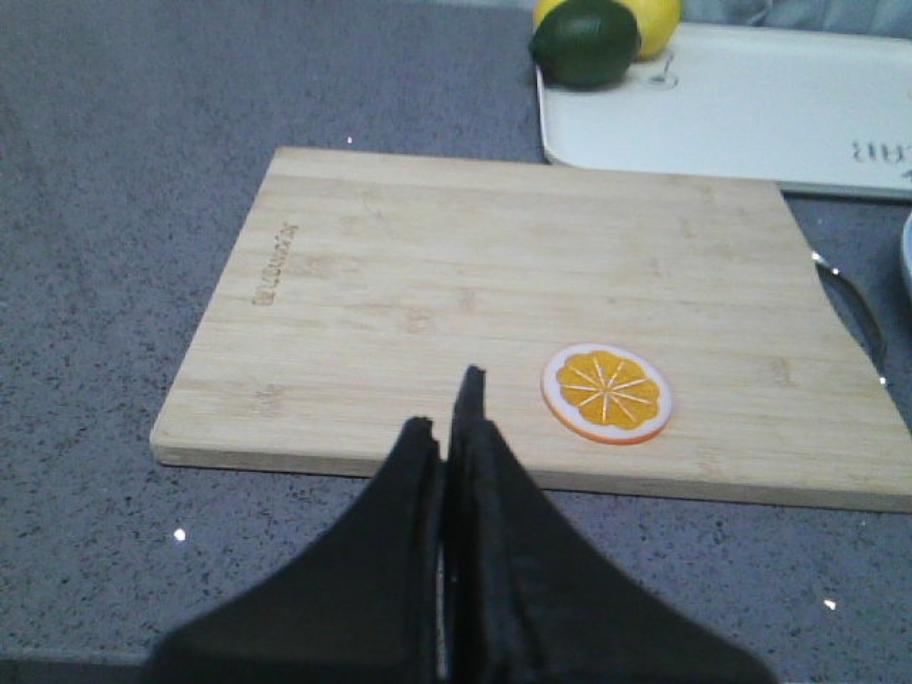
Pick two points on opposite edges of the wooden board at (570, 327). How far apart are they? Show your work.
Actual size ≈ 32.4 cm
Endpoints: (210, 304), (857, 346)
Size in pixels = √((857 − 210)² + (346 − 304)²) = 648 px
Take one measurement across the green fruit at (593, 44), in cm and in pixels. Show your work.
Actual size ≈ 8.6 cm
Endpoints: (530, 44), (639, 44)
Size in pixels = 639 − 530 = 109 px
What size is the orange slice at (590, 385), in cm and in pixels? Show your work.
Actual size ≈ 5.7 cm
Endpoints: (547, 364), (665, 423)
Size in pixels = √((665 − 547)² + (423 − 364)²) = 132 px
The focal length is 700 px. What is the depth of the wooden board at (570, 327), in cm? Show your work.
Depth = focal length × actual size / size in pixels = 700 × 32.4 / 648 = 35.0 cm
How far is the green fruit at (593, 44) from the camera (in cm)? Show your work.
Depth = focal length × actual size / size in pixels = 700 × 8.6 / 109 = 55.2 cm
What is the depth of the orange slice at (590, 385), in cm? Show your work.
Depth = focal length × actual size / size in pixels = 700 × 5.7 / 132 = 30.2 cm
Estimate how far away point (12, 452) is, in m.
0.30
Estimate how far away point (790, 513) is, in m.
0.30
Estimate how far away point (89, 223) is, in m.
0.42
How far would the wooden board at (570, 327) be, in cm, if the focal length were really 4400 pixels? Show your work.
Depth = focal length × actual size / size in pixels = 4400 × 32.4 / 648 = 220.0 cm
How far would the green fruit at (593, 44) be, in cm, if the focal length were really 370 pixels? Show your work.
Depth = focal length × actual size / size in pixels = 370 × 8.6 / 109 = 29.2 cm
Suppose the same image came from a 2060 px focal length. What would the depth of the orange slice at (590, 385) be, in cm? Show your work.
Depth = focal length × actual size / size in pixels = 2060 × 5.7 / 132 = 89.0 cm
